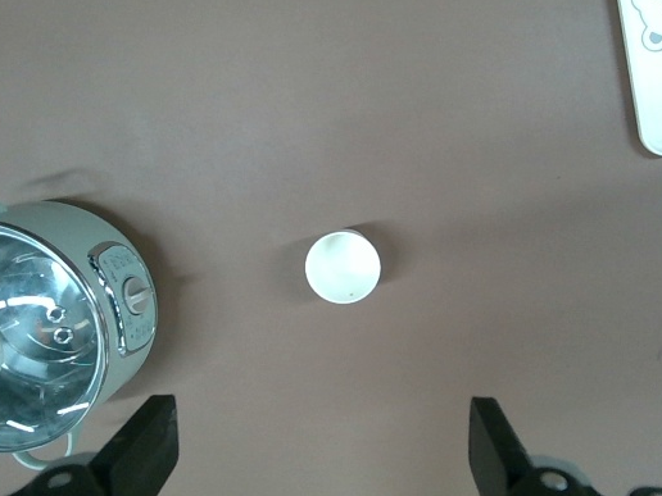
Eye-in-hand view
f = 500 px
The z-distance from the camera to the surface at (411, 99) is 55.8 centimetres.
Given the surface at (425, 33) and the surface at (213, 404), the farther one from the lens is the surface at (213, 404).
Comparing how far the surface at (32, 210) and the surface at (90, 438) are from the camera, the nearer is the surface at (32, 210).
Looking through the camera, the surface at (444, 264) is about 59.1 centimetres away.
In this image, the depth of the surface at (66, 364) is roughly 55.8 centimetres.
